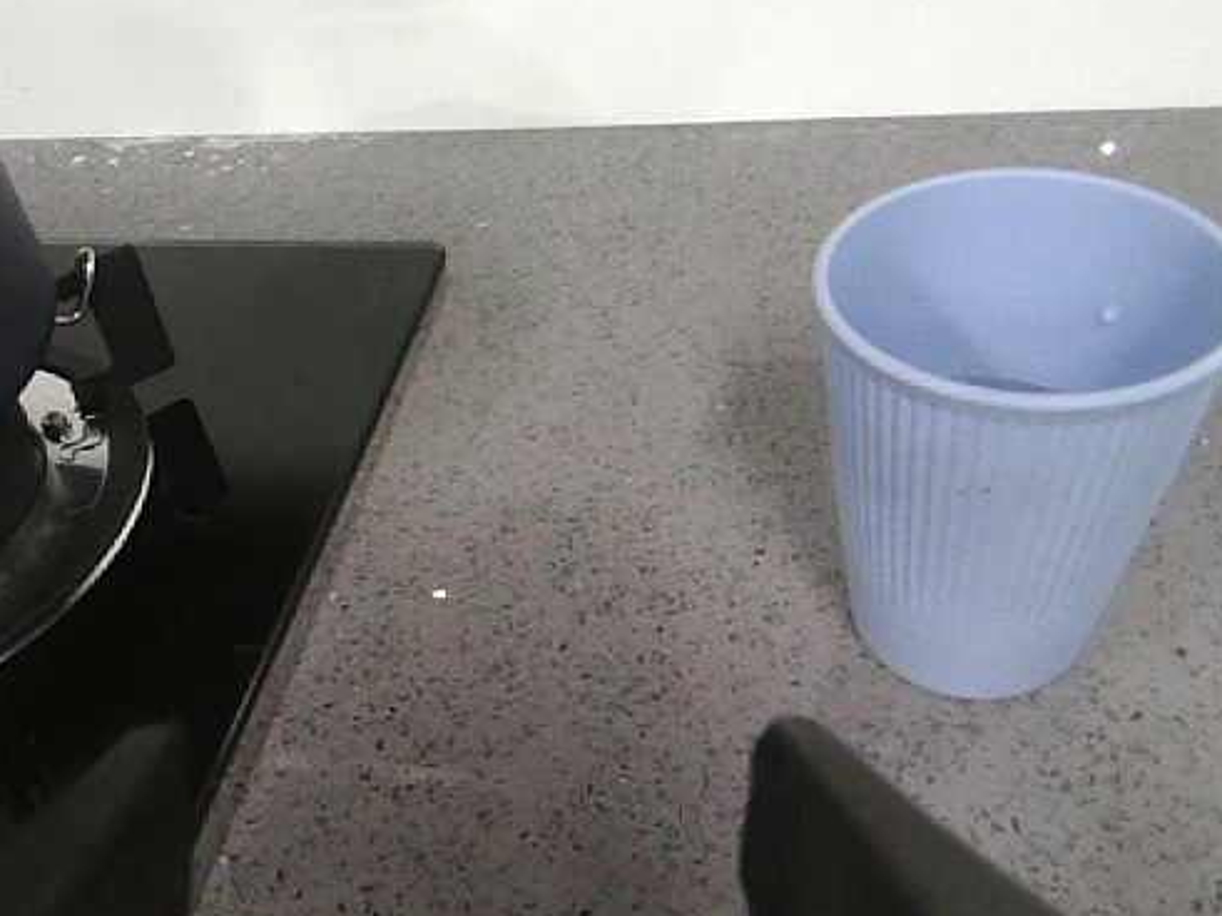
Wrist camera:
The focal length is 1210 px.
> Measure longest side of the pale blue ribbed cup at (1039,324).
It's 4.6 in long.
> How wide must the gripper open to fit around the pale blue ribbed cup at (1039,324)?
Something like 2.9 in.
